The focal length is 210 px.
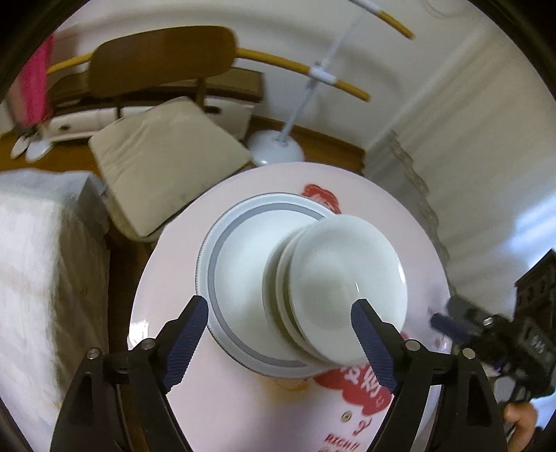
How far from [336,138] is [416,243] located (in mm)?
1385

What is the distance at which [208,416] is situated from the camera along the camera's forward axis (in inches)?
7.75

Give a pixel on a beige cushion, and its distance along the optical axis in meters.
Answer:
[166,163], 0.533 meters

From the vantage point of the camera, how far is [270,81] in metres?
1.08

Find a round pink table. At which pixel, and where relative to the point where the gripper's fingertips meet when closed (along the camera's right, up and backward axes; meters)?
[243,400], offset (-0.045, -0.167, -0.091)

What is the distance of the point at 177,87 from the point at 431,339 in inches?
51.05

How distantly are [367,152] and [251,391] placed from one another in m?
1.80

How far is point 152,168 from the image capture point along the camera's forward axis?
516 millimetres

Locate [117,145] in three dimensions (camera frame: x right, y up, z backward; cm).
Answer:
(-50.1, 30.0, -48.9)

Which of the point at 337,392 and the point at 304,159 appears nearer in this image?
the point at 337,392

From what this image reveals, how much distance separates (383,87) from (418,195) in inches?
30.98

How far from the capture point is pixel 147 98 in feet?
2.48

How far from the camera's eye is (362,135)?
1492 mm

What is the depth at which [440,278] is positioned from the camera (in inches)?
16.65

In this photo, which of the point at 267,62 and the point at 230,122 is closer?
the point at 267,62

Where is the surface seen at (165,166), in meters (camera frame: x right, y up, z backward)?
(-0.320, 0.211, -0.529)

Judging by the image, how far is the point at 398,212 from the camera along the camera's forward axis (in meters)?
0.43

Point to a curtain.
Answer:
[468, 174]

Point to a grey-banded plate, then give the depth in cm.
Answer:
[239,278], 25.8 cm

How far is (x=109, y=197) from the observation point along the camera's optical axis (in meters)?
0.49

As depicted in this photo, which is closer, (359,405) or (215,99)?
(359,405)
